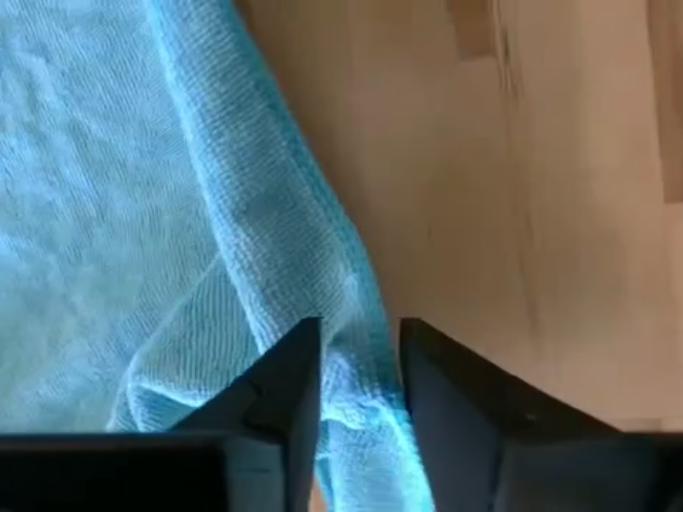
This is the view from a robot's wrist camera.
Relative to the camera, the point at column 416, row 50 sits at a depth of 15.5 cm.
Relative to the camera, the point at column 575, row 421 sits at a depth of 6.1 cm.
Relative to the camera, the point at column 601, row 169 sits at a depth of 14.6 cm.
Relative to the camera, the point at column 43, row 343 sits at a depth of 17.3 cm.
